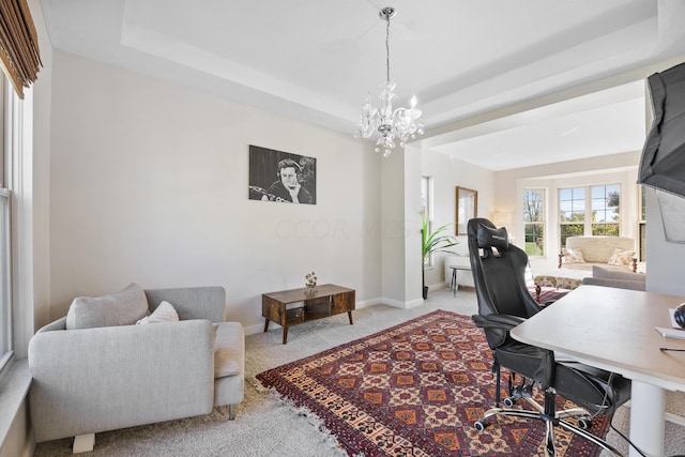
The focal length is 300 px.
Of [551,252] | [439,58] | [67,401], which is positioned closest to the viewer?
[67,401]

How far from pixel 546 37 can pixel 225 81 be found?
2.82 meters

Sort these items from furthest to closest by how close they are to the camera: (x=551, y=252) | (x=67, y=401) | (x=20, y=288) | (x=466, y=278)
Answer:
(x=551, y=252) > (x=466, y=278) > (x=20, y=288) > (x=67, y=401)

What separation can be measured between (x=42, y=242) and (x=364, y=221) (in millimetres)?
3477

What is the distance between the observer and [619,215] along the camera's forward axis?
21.5 feet

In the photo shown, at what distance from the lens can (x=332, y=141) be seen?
13.6 ft

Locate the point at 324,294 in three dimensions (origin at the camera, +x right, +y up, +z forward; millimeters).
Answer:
(-199, -746, 3365)

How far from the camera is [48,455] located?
60.8 inches

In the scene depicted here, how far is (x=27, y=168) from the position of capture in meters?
1.82

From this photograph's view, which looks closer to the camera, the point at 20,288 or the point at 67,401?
the point at 67,401

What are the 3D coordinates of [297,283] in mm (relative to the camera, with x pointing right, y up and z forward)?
(-572, -687, 3766)

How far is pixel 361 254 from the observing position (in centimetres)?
452

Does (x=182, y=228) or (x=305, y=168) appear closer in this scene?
(x=182, y=228)

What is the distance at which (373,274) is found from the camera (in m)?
4.69

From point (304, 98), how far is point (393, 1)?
5.00ft

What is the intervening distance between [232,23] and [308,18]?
0.59 meters

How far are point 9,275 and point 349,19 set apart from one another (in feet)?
9.04

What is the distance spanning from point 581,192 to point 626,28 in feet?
19.3

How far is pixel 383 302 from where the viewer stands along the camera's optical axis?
4723 millimetres

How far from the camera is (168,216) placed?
281cm

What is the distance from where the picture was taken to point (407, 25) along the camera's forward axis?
7.63ft

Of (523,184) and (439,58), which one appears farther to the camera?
(523,184)

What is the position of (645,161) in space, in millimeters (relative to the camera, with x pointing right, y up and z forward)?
(1007, 224, 993)
